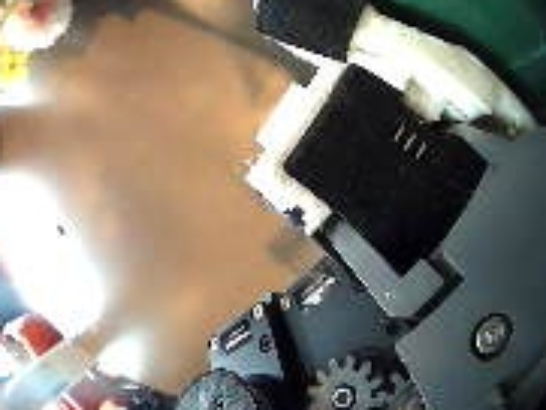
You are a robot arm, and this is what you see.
Would you say pixel <46, 113> sits under 30 cm away from the camera? Return a boolean.
=> true
Report the point-to-point distance between pixel <254, 233> and pixel <269, 107>. [centimetres]
=> 8.1 cm
camera to pixel <288, 263> distance pls
[centimetres]
=> 15.9 cm
Compute the depth of pixel <282, 254> in camera coordinates. [centimetres]
=> 15.7 cm
Work out how far pixel <254, 233> is from the camera's viewpoint. [centimetres]
=> 15.5 cm
What's the range from the camera to pixel <200, 164>, in centimetres?
=> 14.3 cm
Report the point-to-point distance between pixel <282, 254> and pixel <46, 113>. [centimetres]
=> 26.0 cm
